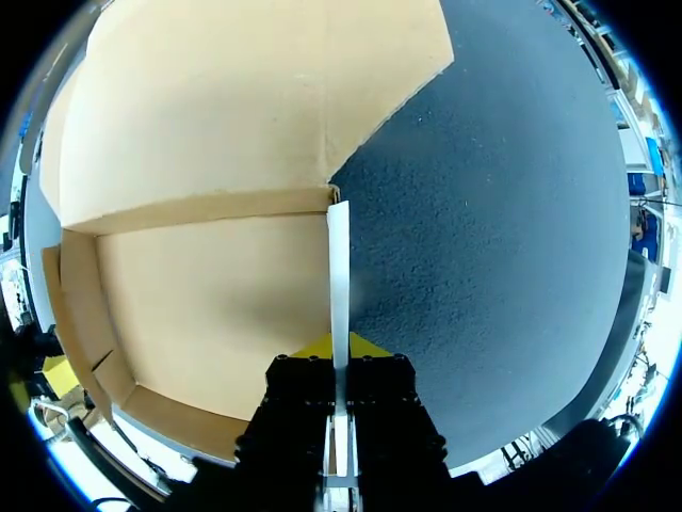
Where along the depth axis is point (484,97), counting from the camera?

8.9cm

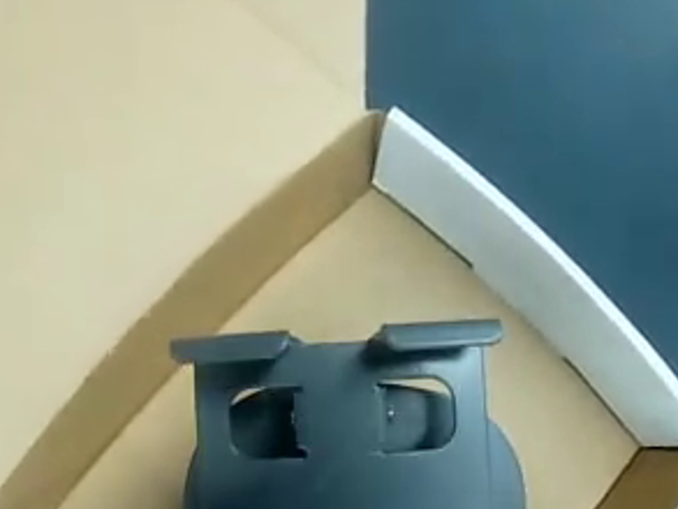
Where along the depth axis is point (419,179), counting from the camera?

15.9cm

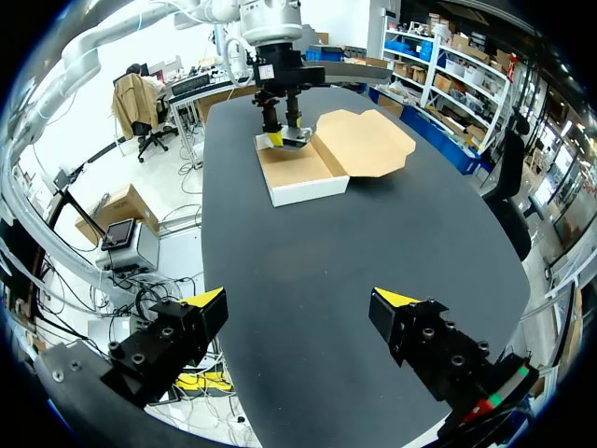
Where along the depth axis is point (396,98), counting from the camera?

218.0cm

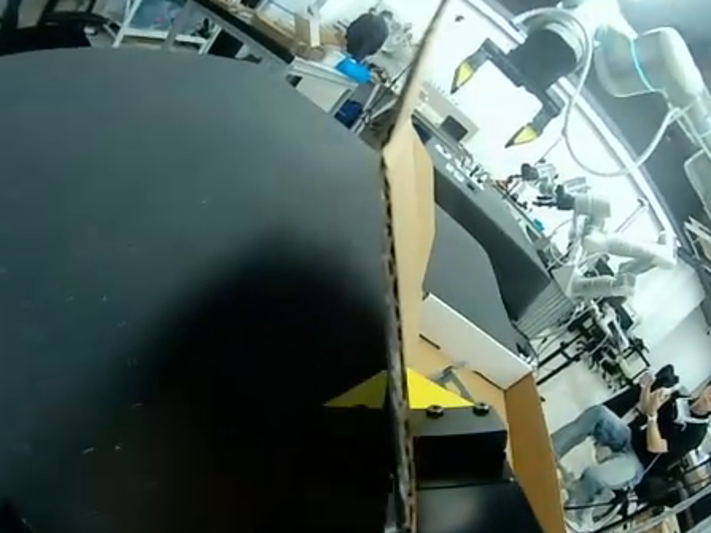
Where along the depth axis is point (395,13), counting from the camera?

363.4cm

